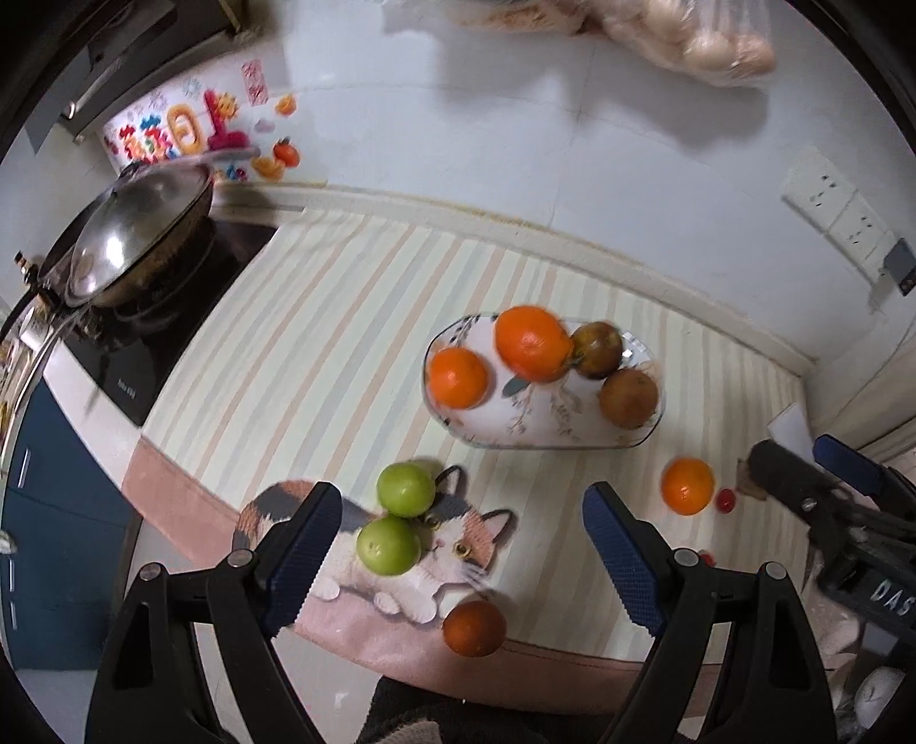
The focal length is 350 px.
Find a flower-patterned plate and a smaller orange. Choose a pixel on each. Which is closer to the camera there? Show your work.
Flower-patterned plate: pixel (520, 414), depth ≈ 37.0 cm
Smaller orange: pixel (456, 373), depth ≈ 32.5 cm
Comparison: 32.5 < 37.0
Answer: smaller orange
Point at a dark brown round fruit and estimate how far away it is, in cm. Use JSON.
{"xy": [628, 396], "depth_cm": 32.1}
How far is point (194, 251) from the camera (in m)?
0.392
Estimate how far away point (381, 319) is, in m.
0.426
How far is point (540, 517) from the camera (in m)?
0.330
